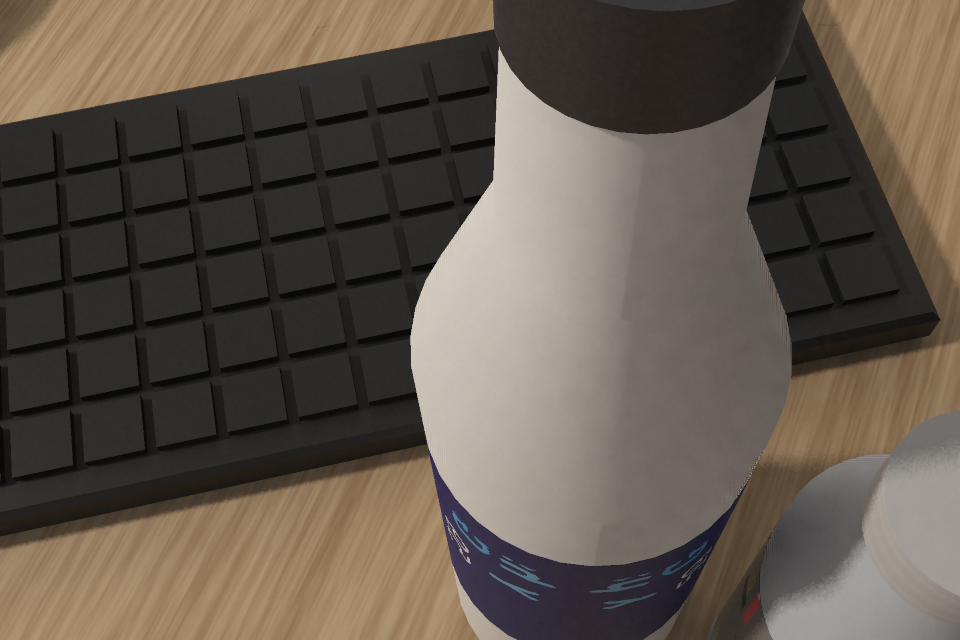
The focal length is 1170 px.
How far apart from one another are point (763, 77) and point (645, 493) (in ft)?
0.245

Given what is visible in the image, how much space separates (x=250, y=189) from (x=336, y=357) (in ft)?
0.208

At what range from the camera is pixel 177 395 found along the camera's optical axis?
0.316 m

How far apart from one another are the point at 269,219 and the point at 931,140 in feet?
0.672

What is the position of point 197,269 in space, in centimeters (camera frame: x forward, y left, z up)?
(33.6, 8.1, 1.4)

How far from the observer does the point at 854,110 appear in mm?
371

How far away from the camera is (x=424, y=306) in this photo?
0.181m

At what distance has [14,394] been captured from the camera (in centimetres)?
31.8

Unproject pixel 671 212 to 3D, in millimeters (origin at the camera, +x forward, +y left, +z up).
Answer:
(124, -20, 11)

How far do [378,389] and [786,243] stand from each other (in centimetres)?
12.2

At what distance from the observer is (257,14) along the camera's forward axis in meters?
0.398

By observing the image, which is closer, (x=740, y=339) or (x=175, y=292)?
(x=740, y=339)

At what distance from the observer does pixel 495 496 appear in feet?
0.578

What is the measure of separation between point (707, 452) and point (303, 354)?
17.7cm

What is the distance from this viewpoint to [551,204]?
128 mm

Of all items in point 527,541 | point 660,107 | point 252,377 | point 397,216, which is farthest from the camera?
point 397,216

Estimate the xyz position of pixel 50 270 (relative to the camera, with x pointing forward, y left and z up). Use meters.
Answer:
(0.335, 0.123, 0.014)

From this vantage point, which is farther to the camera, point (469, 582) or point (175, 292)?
point (175, 292)

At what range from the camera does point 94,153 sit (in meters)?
0.353

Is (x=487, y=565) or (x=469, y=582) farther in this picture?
(x=469, y=582)

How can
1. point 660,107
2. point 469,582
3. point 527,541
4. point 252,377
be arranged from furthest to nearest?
1. point 252,377
2. point 469,582
3. point 527,541
4. point 660,107

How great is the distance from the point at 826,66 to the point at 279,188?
0.565ft

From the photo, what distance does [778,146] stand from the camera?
349mm
